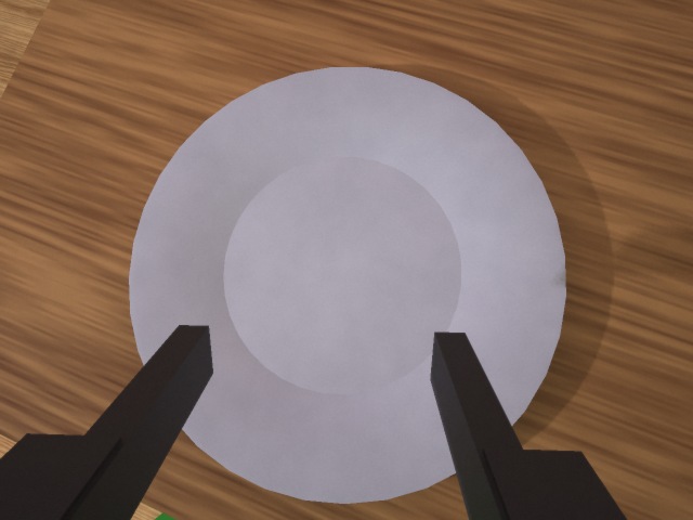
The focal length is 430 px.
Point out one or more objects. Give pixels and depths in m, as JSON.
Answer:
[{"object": "plate", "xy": [347, 276], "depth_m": 0.230}]

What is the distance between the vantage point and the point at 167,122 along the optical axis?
0.260m

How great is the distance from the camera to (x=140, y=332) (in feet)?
0.737

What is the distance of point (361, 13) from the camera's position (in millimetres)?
259

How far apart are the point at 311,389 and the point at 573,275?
14.9 cm

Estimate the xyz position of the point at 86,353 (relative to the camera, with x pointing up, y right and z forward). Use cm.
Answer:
(-5.3, -14.7, 24.1)

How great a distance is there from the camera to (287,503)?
0.218m

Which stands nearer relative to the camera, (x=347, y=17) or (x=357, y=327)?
(x=357, y=327)

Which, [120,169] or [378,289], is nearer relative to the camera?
[378,289]

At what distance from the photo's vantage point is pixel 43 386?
0.241 metres

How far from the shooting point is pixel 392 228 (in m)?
0.232

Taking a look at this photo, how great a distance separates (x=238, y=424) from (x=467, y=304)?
0.131 meters

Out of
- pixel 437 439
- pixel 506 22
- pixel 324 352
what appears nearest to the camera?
pixel 437 439

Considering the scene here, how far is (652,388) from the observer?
0.692ft

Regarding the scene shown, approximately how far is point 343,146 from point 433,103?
0.176 feet

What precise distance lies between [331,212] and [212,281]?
2.97 inches

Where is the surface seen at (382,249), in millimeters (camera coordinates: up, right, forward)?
(6, 20, 231)

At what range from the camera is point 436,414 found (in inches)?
8.19
